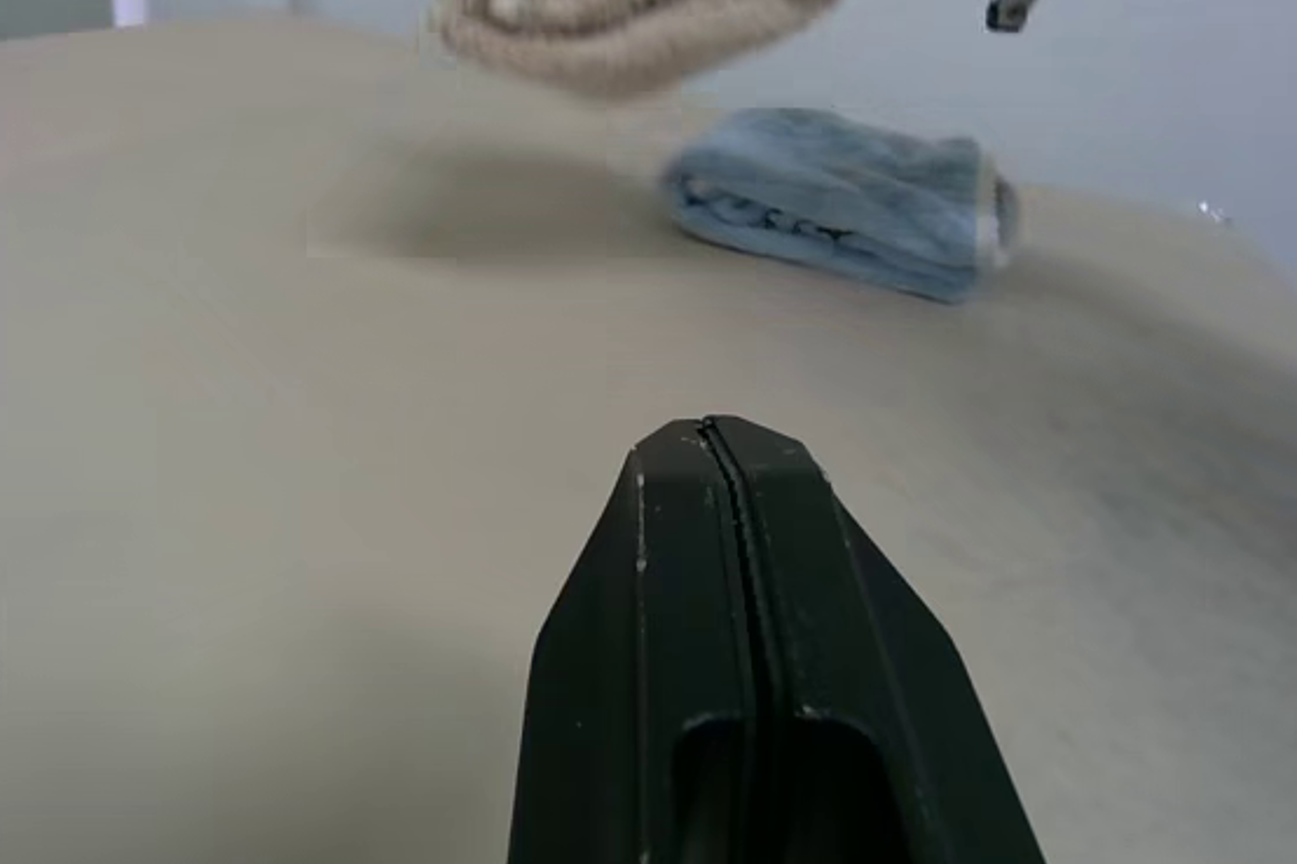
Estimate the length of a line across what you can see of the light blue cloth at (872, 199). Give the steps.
Actual span: about 15.1 cm
Edge pixels: (680, 152), (1014, 235)
Apparent span = sqrt((1014 - 680)^2 + (235 - 152)^2) = 344 px
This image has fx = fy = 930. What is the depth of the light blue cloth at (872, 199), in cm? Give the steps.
Distance from the camera = focal length * actual span / apparent span = 930 * 15.1 / 344 = 40.8 cm
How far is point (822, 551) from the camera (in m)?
0.070
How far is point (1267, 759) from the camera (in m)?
0.189
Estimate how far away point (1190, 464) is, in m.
0.298
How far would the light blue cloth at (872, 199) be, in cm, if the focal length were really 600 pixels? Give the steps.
Distance from the camera = focal length * actual span / apparent span = 600 * 15.1 / 344 = 26.3 cm
